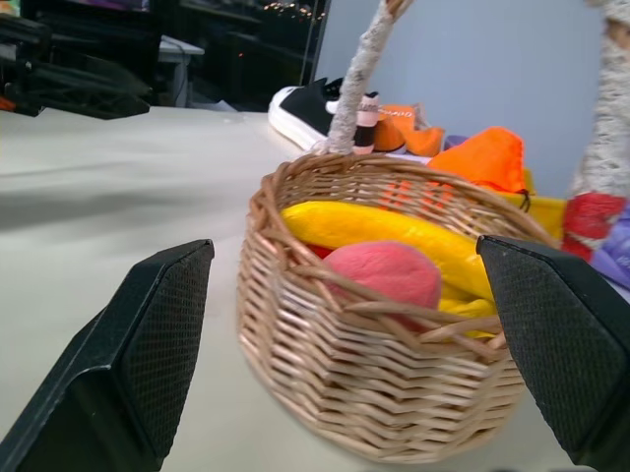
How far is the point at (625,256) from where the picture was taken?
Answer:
Depth: 37.3 centimeters.
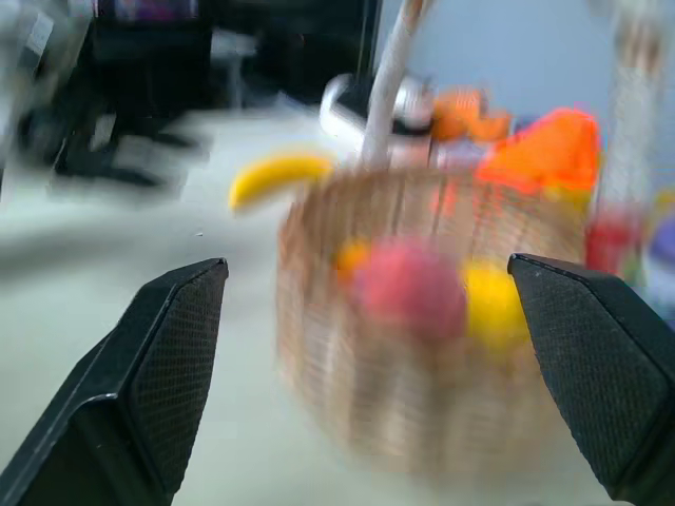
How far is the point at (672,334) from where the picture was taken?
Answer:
Depth: 6.3 centimeters.
